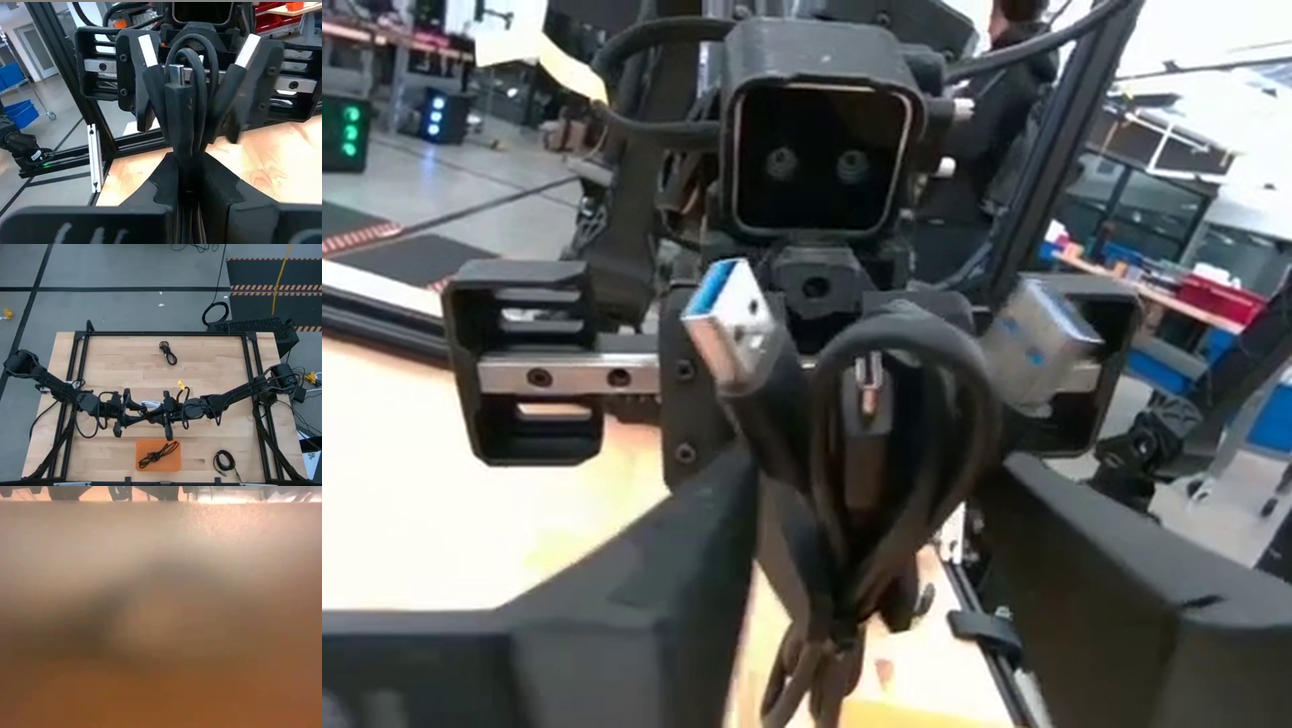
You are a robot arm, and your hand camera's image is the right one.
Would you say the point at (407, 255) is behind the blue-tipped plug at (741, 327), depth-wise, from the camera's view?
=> yes
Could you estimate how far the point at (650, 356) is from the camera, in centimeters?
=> 17.5 centimeters
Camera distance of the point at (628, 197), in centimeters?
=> 57.2 centimeters
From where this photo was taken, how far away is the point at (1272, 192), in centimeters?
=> 450.5 centimeters
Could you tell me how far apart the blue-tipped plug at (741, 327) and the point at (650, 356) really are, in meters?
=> 0.091 meters
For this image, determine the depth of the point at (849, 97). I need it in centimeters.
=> 16.9 centimeters
